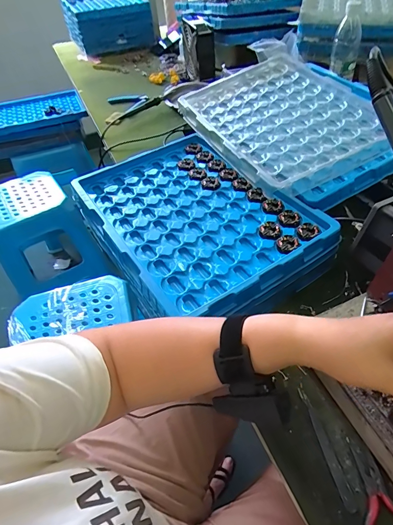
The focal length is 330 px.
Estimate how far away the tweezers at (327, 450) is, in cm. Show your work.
Opposite edges: (302, 386), (355, 513)
Real span across the view: about 14.3 cm
Span in pixels = sqrt((355 - 302)^2 + (513 - 386)^2) = 138 px
Depth = focal length * real span / span in pixels = 330 * 14.3 / 138 = 34.2 cm
